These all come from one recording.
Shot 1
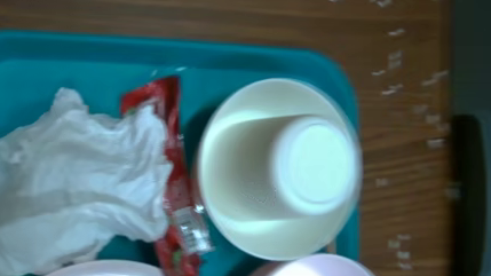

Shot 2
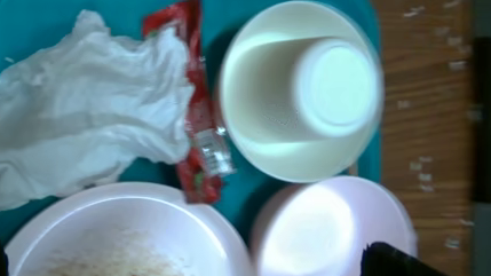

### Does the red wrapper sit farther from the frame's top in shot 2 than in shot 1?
no

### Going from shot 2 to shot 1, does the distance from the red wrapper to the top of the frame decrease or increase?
increase

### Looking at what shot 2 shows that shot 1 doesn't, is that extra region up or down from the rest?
down

